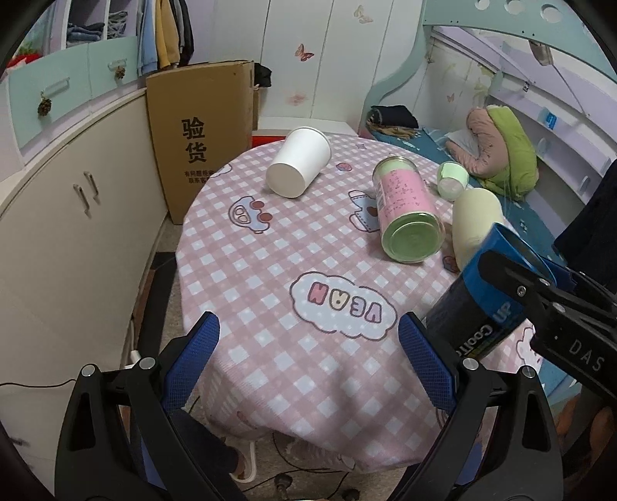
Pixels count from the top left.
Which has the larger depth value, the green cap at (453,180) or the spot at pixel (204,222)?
The farther one is the green cap at (453,180).

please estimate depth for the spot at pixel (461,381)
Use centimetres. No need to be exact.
Estimated at 6 cm.

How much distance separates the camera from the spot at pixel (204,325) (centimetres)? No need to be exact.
Estimated at 10 cm.

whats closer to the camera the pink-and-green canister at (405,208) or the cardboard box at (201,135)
The pink-and-green canister sits closer.

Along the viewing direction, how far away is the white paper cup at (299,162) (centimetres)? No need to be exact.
Roughly 26 cm from the viewpoint.

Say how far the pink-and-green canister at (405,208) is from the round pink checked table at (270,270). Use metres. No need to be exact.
Estimated: 0.14 m.

